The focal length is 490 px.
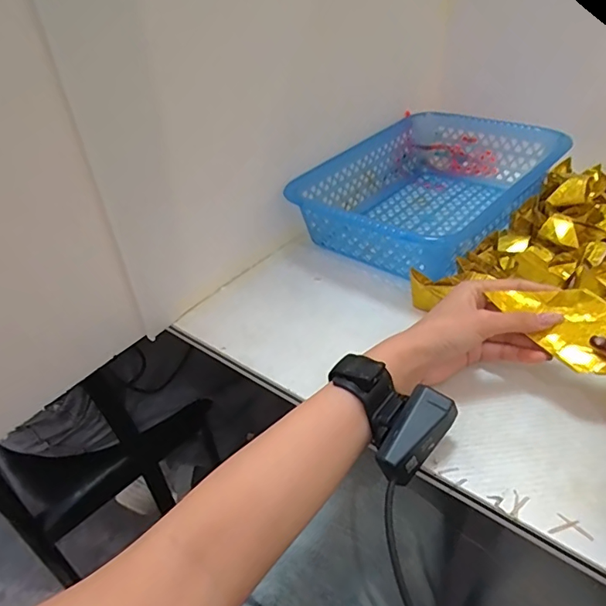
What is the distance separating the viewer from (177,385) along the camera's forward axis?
2.680 ft

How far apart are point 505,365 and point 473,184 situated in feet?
1.22

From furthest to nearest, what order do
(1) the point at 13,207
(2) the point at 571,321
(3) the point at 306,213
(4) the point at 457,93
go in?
(4) the point at 457,93, (3) the point at 306,213, (2) the point at 571,321, (1) the point at 13,207

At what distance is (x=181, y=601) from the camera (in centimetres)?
26.1

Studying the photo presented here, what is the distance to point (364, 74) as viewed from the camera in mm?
746

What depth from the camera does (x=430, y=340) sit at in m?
0.39

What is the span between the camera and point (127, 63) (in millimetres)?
441

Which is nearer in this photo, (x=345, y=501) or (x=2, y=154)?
(x=2, y=154)

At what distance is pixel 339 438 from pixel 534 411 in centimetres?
17.3

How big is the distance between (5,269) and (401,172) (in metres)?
0.58

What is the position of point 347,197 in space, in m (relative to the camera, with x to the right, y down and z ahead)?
(0.062, -0.146, 0.674)

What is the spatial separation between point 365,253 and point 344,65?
329mm

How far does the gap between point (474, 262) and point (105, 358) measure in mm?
393

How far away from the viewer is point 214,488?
310mm

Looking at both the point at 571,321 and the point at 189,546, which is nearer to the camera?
the point at 189,546

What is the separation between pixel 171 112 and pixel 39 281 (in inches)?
10.35

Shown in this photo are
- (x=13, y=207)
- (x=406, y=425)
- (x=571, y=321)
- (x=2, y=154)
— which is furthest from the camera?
(x=571, y=321)

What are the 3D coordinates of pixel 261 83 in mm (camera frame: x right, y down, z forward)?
(-53, -281, 620)

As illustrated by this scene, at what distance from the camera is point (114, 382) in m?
0.74

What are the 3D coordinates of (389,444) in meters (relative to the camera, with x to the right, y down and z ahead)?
(0.061, 0.101, 0.346)

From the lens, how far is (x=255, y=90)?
2.019 feet

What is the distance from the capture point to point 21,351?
398mm

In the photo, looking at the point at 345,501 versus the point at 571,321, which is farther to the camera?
the point at 345,501
